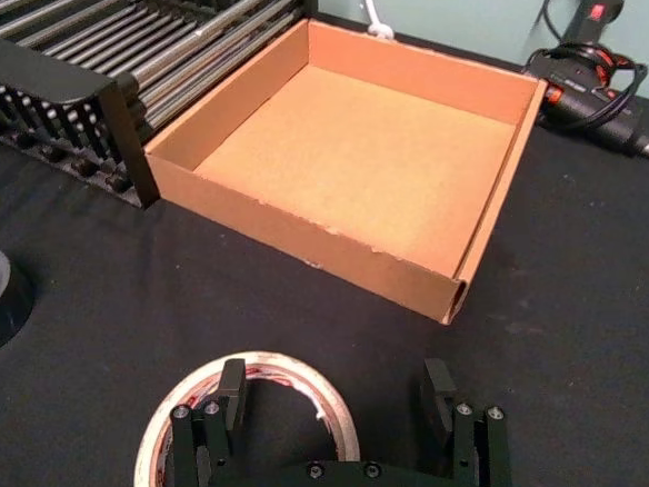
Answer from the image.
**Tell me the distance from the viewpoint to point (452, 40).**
Around 0.423 m.

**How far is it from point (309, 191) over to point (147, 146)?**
Around 0.104 m.

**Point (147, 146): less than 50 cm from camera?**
Yes.

